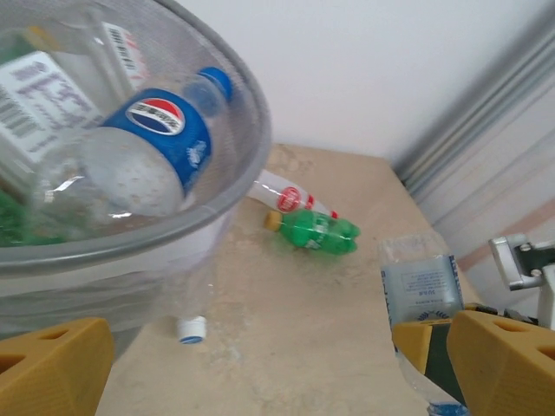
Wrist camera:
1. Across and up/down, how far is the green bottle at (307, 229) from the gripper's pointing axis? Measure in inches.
You'd move 2 inches to the right and 7 inches down.
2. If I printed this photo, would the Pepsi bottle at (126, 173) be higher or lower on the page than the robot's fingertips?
The Pepsi bottle at (126, 173) is higher in the photo.
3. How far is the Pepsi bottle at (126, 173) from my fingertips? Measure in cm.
Roughly 10 centimetres.
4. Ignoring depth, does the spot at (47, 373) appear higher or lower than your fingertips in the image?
The spot at (47, 373) is lower in the image.
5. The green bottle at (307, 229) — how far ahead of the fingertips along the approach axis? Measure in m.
Looks like 0.38 metres.
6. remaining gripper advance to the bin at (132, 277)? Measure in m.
The bin at (132, 277): 0.04 metres.
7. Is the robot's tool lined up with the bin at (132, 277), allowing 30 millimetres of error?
no
